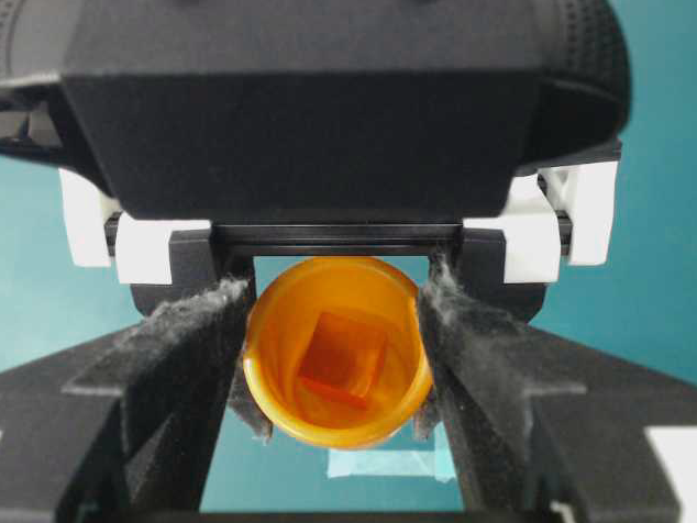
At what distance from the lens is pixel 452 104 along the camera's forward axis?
0.262 ft

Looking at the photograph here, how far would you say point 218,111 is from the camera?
80 mm

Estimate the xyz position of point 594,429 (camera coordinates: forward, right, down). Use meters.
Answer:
(0.080, 0.028, 0.019)

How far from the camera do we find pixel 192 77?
0.250 ft

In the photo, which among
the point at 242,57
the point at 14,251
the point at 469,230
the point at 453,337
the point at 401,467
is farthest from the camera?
the point at 14,251

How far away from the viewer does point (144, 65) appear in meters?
0.076

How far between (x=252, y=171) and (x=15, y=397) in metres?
0.040

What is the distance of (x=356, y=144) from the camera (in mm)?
84

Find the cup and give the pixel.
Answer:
(334, 351)

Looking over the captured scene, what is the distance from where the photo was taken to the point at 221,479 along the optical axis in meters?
0.351

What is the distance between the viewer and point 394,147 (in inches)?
3.35

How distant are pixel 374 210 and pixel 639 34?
43.0 cm

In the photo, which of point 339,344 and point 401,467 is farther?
point 401,467

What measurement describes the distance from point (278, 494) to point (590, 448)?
0.292 meters

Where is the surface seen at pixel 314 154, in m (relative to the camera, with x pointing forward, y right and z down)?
(0.086, -0.004, -0.013)

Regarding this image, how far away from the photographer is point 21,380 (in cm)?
9.3

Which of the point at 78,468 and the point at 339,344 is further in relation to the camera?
the point at 339,344

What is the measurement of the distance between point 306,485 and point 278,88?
0.301 meters
